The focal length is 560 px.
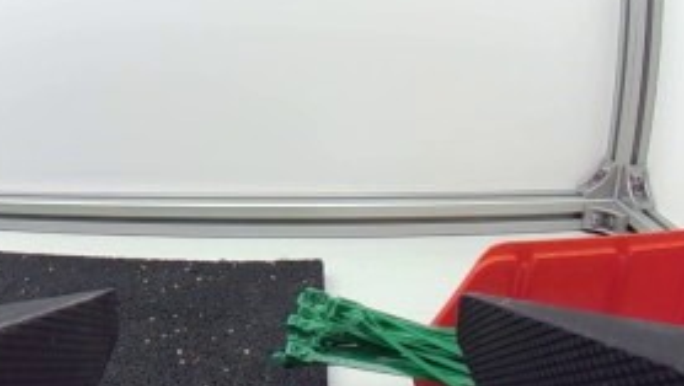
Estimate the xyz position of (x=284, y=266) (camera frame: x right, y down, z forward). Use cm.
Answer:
(-5.4, 7.0, 52.2)

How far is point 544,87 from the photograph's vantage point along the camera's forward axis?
2.039 feet

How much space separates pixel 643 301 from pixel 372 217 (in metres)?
0.338

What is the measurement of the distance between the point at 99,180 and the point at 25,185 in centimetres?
10.7

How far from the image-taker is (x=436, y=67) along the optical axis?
609mm

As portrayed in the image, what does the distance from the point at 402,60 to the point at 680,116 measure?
323 mm

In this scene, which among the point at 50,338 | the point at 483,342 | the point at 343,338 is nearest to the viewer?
the point at 50,338

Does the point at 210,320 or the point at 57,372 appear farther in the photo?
the point at 210,320

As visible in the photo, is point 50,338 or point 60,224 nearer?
point 50,338

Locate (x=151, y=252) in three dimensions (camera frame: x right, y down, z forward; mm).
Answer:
(-202, 65, 571)

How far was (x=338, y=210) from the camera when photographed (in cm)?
61.4

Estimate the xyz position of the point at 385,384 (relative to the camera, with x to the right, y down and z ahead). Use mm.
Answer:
(32, 136, 381)

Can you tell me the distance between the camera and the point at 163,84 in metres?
0.599

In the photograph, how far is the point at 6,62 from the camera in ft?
1.879

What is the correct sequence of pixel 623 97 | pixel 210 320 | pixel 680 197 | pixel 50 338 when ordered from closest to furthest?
pixel 50 338 → pixel 210 320 → pixel 680 197 → pixel 623 97

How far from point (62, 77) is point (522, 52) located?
1.757 ft

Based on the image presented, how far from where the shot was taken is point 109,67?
58.6 cm

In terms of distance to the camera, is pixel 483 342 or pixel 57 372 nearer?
pixel 57 372

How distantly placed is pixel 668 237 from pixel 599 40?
360 millimetres

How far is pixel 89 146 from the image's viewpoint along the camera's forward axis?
2.026 feet

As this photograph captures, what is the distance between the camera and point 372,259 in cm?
57.4

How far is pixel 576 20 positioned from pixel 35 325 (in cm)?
65.3

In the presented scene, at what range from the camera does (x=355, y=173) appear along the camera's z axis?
2.125 ft
